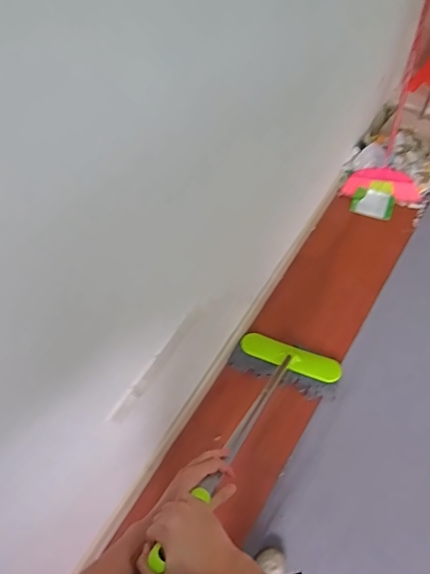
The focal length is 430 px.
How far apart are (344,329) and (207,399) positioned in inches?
23.07

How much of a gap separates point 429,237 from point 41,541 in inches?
67.72

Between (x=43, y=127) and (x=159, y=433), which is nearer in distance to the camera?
(x=43, y=127)

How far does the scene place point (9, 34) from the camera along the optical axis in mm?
459

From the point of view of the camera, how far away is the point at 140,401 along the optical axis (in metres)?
1.105

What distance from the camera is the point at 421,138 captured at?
1.824 meters

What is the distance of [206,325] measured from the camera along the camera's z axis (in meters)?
1.281

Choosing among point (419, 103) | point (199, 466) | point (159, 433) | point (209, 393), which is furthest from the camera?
point (419, 103)

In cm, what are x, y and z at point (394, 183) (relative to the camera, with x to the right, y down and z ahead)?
(76.7, -44.1, 173.7)

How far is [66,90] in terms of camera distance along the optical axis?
0.563 metres

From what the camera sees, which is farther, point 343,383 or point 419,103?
point 419,103

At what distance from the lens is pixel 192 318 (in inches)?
43.37

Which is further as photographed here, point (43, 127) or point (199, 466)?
point (199, 466)

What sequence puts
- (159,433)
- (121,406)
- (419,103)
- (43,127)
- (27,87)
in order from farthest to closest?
(419,103), (159,433), (121,406), (43,127), (27,87)

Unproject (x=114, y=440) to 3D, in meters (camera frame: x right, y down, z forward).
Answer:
(-0.246, 0.385, 1.114)

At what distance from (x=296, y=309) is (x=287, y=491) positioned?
65.9 cm

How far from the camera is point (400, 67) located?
1.686 m

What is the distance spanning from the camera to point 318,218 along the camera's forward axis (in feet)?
5.822

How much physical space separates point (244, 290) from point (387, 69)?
1.024m

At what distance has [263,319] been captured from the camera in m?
1.721

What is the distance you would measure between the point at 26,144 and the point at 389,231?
1472 mm

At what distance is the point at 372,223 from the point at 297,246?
337mm

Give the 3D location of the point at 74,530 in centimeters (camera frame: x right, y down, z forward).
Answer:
(-35.7, 62.9, 116.7)
